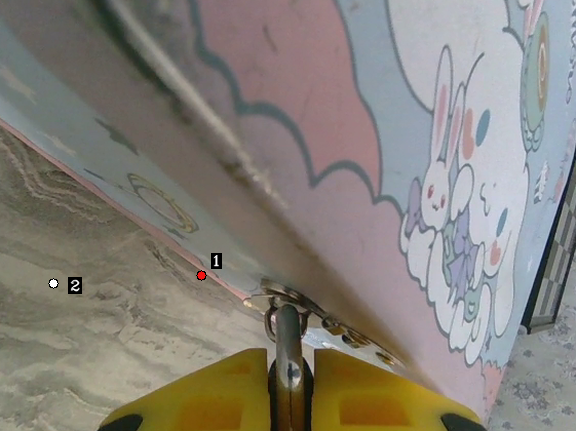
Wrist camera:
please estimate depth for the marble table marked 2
roughly 0.10 metres
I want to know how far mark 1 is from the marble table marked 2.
roughly 0.05 metres
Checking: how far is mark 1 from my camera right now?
roughly 0.13 metres
